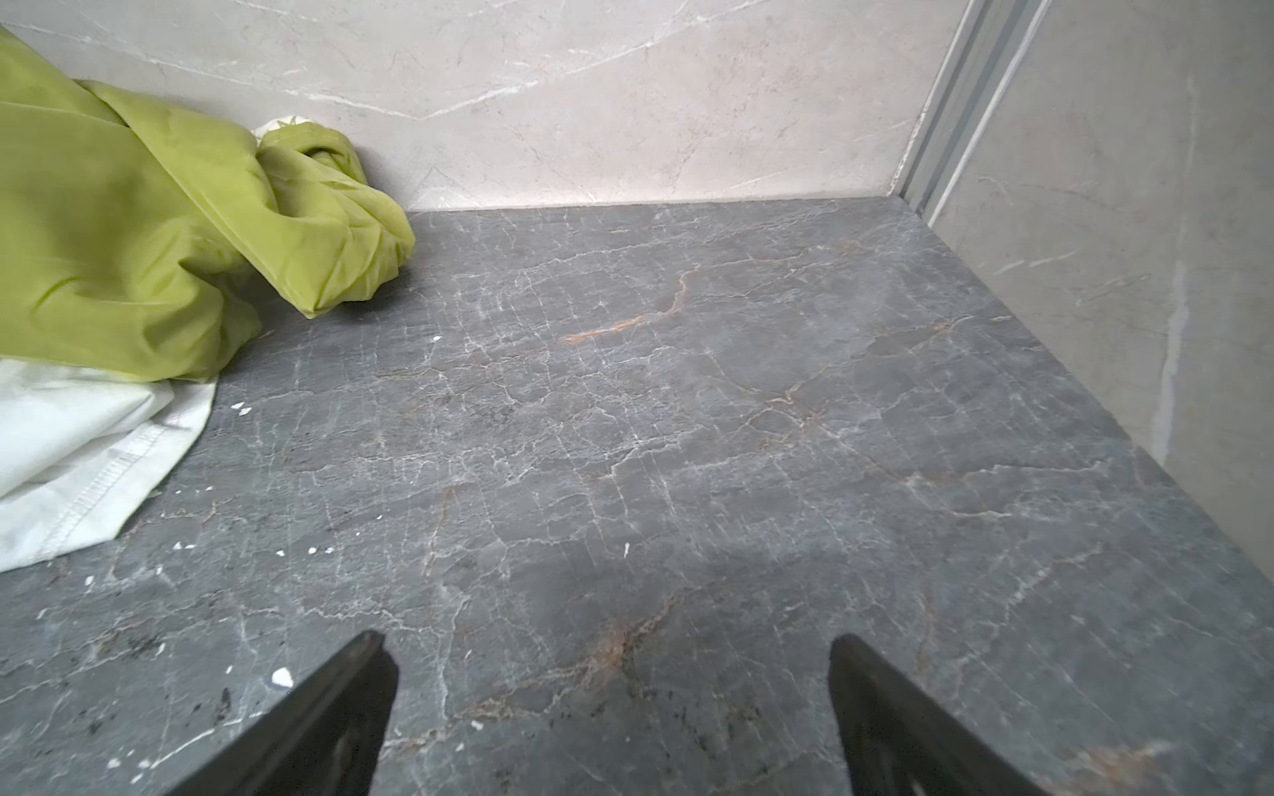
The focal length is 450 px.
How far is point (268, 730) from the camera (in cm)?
6.7
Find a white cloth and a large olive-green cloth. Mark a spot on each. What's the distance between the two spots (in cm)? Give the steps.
White cloth: pixel (95, 432), depth ≈ 20.9 cm
Large olive-green cloth: pixel (148, 203), depth ≈ 23.3 cm
Offset in the image plane ≈ 11.1 cm
Depth offset = 23.3 - 20.9 = 2.4 cm
Total distance = √(offset in the image plane² + depth offset²) = √(11.1² + 2.4²) = 11.4 cm
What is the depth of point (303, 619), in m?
0.18
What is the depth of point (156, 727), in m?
0.15
